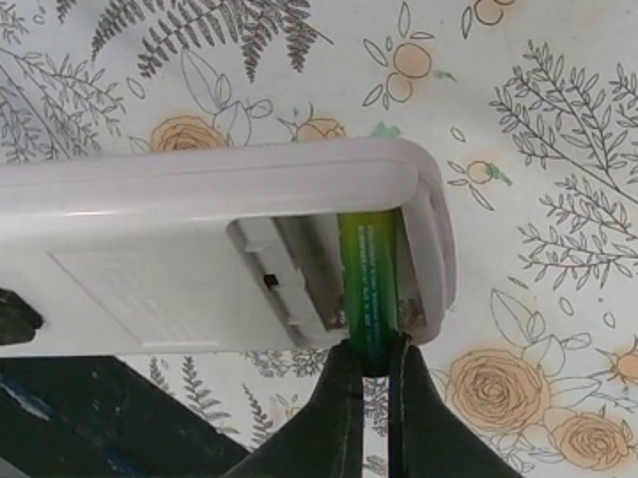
the spot at pixel 321,57 depth (from camera):
24.1 cm
the spot at pixel 202,94 distance from the spot at pixel 328,386:
17.4 cm
the spot at pixel 346,300 z-depth:
13.3 cm
farther from viewpoint the spot at pixel 252,158 vs the spot at pixel 461,308:
the spot at pixel 461,308
measured distance the spot at pixel 252,158 to the spot at pixel 461,308:
15.9 cm
distance camera to the spot at pixel 202,94:
26.5 cm
the spot at pixel 504,312 to the spot at pixel 321,57 dist:
11.1 cm
the spot at pixel 504,312 vs the spot at pixel 328,386 closest:
the spot at pixel 328,386
